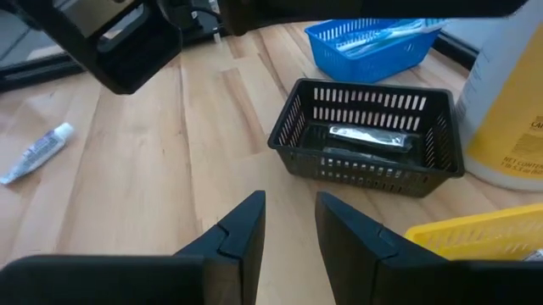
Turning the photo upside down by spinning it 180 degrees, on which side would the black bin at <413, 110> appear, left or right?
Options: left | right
left

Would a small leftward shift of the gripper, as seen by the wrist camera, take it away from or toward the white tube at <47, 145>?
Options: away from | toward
toward

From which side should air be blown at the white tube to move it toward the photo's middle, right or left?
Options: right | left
left

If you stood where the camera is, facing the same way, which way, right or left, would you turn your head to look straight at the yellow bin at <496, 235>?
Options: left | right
right

